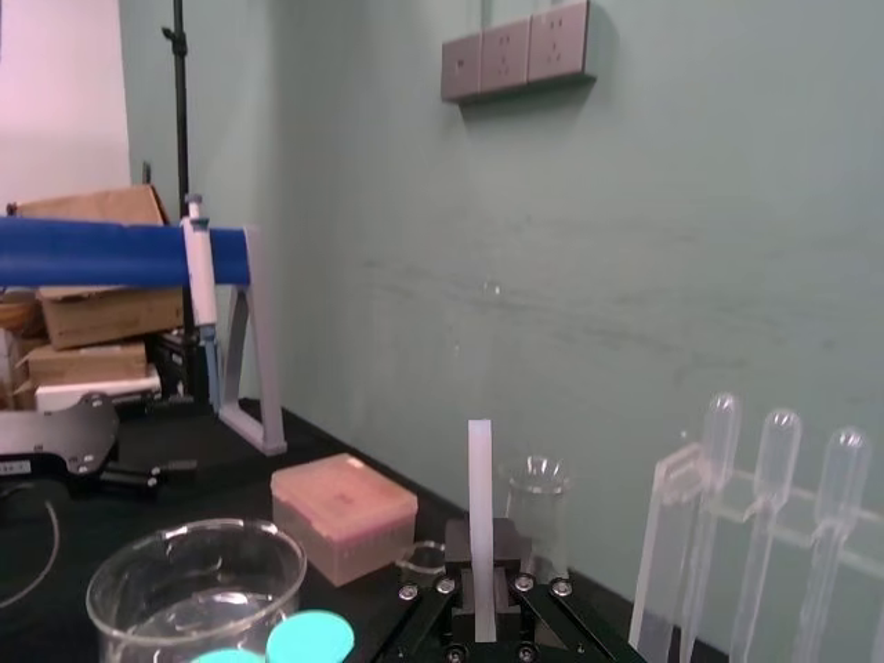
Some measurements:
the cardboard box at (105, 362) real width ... 0.10 metres.
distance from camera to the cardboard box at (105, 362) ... 1.62 metres.
